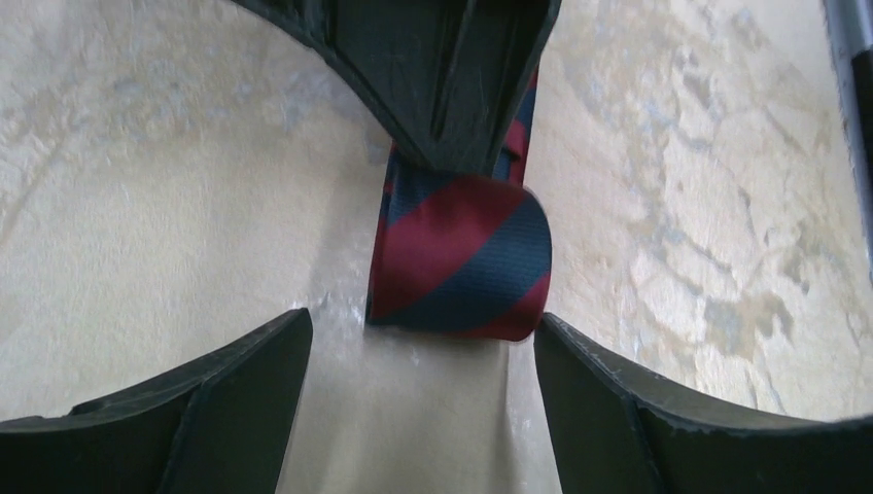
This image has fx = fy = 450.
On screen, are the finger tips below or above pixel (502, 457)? Above.
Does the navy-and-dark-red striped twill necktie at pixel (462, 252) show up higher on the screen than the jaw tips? Yes.
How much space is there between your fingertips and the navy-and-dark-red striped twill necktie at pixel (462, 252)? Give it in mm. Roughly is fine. 36 millimetres.
